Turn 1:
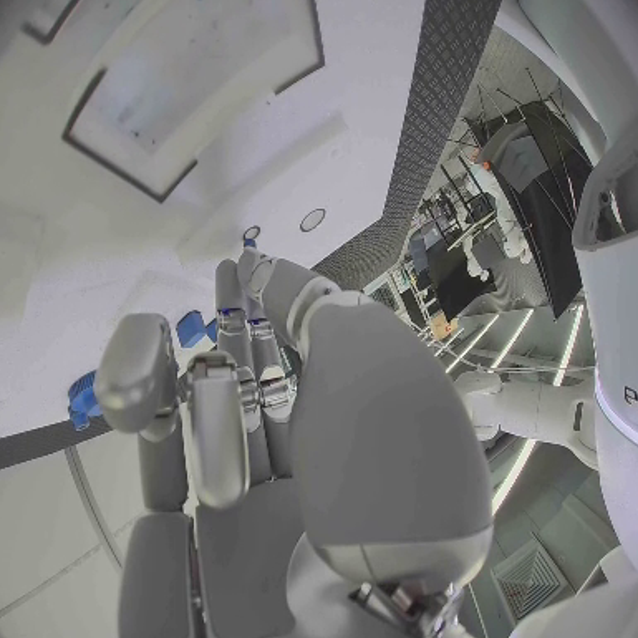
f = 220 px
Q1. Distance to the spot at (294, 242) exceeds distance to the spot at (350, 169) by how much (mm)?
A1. About 37 millimeters

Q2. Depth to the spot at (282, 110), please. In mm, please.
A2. About 81 millimeters

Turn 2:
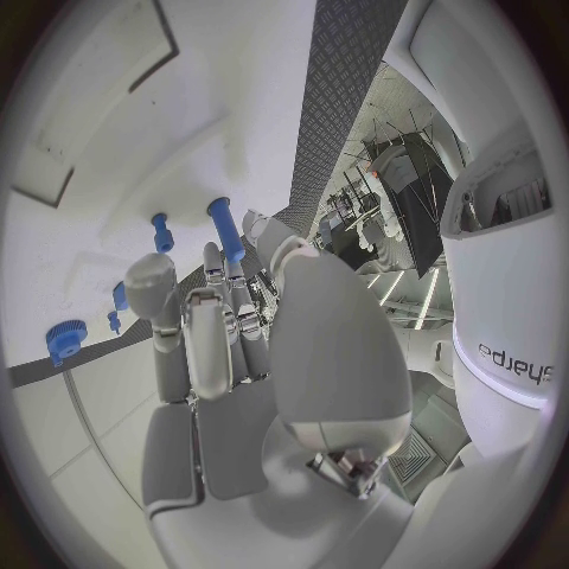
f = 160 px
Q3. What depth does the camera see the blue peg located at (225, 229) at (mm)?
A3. About 115 millimeters

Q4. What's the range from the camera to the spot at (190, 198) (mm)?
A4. About 101 millimeters

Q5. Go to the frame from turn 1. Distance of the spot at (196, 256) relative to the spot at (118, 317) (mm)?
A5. About 65 millimeters

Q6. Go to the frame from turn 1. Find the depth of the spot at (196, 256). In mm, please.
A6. About 123 millimeters

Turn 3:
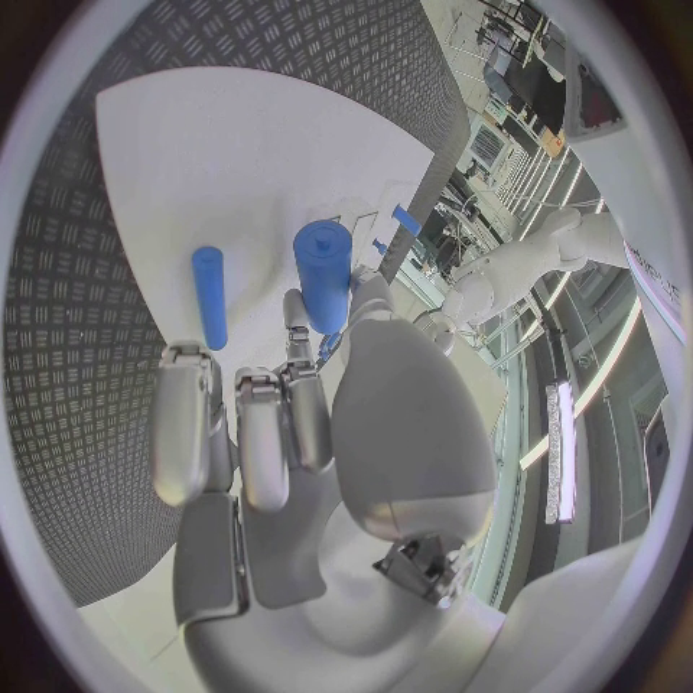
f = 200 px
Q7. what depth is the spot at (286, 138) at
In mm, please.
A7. About 75 millimeters

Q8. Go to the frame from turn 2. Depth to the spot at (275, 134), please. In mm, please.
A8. About 100 millimeters

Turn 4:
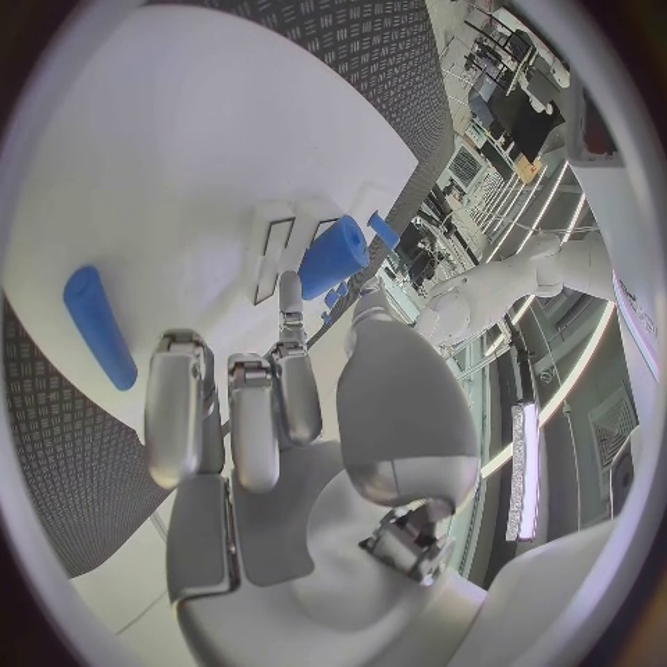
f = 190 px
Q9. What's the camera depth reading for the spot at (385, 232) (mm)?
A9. About 211 millimeters

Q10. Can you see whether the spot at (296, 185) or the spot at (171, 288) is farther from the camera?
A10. The spot at (296, 185)

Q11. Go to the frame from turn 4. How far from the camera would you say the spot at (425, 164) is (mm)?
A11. About 278 millimeters

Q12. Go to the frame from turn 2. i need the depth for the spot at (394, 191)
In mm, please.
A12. About 1535 millimeters

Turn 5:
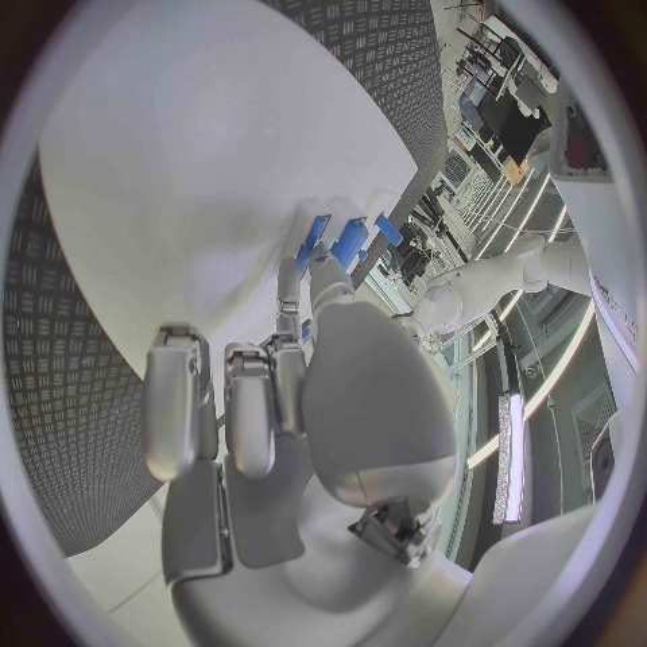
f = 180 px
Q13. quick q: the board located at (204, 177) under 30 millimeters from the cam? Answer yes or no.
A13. No

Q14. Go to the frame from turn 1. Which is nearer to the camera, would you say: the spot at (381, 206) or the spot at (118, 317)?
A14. The spot at (118, 317)

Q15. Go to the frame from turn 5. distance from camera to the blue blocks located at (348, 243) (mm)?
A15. About 138 millimeters

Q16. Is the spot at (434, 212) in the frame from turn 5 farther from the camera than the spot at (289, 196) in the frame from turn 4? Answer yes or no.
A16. Yes

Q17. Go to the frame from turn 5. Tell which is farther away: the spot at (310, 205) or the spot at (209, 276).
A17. The spot at (310, 205)

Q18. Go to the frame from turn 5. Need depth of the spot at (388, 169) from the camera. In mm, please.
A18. About 163 millimeters

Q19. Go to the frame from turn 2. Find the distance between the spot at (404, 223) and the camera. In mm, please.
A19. About 1683 millimeters

